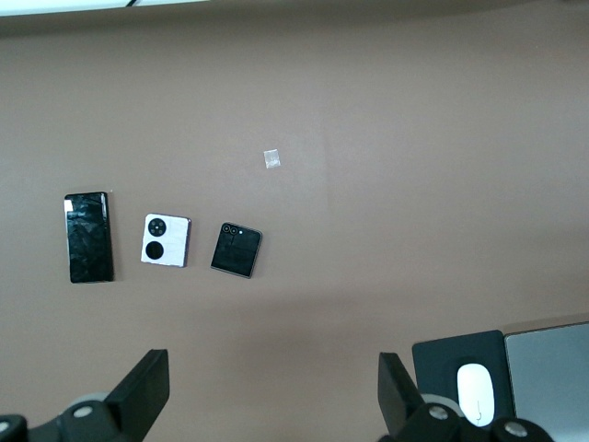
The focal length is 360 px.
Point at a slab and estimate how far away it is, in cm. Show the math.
Position in the image: (90, 237)
Opposite edges: (85, 194), (92, 282)
Size in pixels = sqrt((92 - 85)**2 + (282 - 194)**2) = 88 px
Actual size ~ 15.5 cm
Distance from the camera = focal length * actual size / size in pixels = 360 * 15.5 / 88 = 63.4 cm
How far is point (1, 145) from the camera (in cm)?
62.0
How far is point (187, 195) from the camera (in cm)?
62.2
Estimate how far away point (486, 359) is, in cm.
62.1
